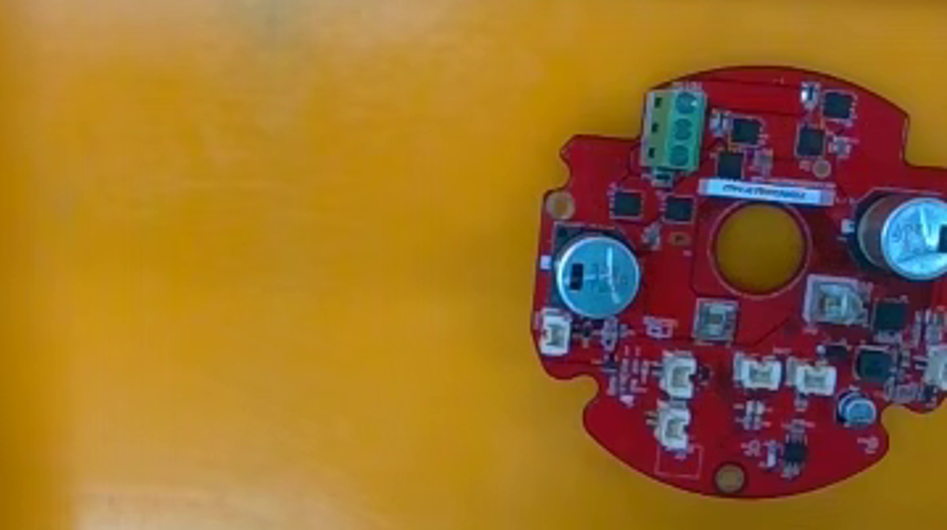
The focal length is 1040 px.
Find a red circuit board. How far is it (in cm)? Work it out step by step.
Position in the image: (816, 151)
Edges: (730, 493), (780, 69)
Size in pixels = sqrt((780 - 730)^2 + (493 - 69)^2) = 427 px
Physical size ≈ 9.1 cm
Depth = focal length * physical size / size in pixels = 1040 * 9.1 / 427 = 22.2 cm
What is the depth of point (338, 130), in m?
0.222
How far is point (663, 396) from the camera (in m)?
0.221
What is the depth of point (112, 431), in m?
0.246
